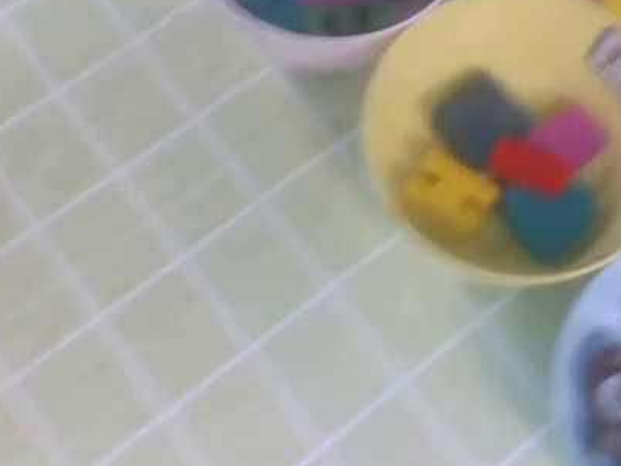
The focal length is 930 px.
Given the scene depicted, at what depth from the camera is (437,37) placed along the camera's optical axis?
1.248 ft

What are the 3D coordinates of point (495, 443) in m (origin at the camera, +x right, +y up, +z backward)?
(0.071, -0.081, -0.356)

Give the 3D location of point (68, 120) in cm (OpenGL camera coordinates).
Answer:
(-10.6, 4.9, -41.3)

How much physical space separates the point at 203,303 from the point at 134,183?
0.06 m

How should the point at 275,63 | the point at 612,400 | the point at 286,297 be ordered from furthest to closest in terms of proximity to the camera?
the point at 275,63 > the point at 286,297 > the point at 612,400

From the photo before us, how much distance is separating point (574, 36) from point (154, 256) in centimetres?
19.9

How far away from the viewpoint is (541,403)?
36.1 cm

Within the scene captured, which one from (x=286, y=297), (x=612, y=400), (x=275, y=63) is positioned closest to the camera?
(x=612, y=400)

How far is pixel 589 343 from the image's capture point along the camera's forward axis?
0.35 metres

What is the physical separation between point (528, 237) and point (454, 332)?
4.8 cm

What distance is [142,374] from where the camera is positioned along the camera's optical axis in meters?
0.37

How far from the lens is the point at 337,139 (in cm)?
40.3

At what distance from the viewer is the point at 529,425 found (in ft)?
1.18

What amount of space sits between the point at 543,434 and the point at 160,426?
0.15 meters

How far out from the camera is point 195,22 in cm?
42.8

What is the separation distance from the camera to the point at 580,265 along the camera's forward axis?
1.154ft

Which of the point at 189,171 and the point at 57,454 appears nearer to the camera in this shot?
the point at 57,454

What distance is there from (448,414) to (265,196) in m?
0.12

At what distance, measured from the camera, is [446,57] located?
39.1 cm

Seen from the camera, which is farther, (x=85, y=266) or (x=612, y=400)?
(x=85, y=266)

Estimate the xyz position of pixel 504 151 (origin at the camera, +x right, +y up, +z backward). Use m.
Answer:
(0.079, 0.033, -0.373)
